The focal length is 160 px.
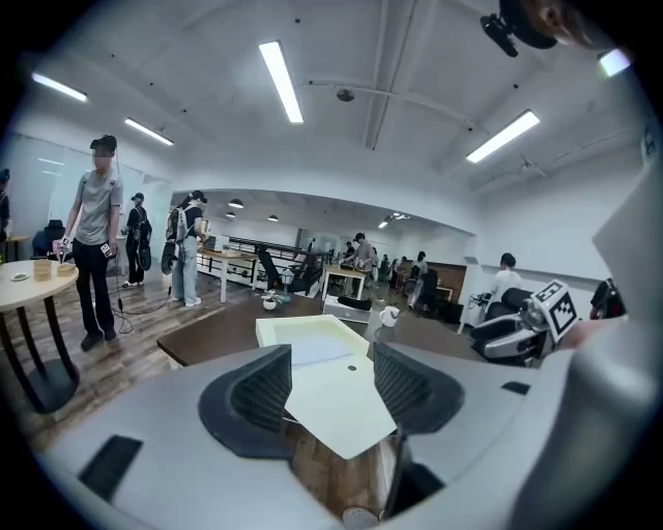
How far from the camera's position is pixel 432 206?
9.115 ft

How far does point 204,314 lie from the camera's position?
171.8 centimetres

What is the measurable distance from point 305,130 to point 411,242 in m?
4.480

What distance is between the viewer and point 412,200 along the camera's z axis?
2.801m

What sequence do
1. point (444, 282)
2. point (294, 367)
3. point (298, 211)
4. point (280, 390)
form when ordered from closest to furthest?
point (280, 390)
point (294, 367)
point (444, 282)
point (298, 211)

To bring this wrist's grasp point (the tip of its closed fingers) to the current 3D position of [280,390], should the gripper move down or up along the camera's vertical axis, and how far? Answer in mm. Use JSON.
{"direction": "down", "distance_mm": 21}

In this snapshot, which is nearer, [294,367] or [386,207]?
[294,367]

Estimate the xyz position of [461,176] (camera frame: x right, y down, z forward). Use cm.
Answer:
(288.6, -202.9, 266.1)

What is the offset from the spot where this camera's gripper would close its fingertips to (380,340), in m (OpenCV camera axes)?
(0.199, 0.277, 0.529)

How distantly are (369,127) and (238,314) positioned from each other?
3.301 m

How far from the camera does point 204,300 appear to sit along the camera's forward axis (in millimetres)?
2063

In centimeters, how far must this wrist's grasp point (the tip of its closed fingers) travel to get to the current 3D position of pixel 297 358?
39.8

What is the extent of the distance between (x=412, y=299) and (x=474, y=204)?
281.5 centimetres

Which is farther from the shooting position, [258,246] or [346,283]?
[346,283]

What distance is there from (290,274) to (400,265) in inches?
184.96

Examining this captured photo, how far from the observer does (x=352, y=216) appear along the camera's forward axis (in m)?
4.757

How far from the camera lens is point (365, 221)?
4.844m

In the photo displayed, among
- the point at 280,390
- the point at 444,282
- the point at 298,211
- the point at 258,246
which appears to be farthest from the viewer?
the point at 298,211

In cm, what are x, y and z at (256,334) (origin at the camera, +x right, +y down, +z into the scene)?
(-27.5, 24.6, 49.4)

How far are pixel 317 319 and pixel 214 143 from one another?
518.0 centimetres

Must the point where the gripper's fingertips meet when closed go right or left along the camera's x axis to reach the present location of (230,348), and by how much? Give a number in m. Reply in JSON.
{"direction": "left", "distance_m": 0.323}

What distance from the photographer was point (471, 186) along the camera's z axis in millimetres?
2663

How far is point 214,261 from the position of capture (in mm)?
3482

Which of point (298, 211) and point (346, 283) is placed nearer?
point (346, 283)

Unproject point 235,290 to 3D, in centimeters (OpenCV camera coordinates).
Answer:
(-200.4, 50.3, 286.2)

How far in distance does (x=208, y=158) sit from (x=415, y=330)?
5.385 metres

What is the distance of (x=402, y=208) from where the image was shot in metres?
2.828
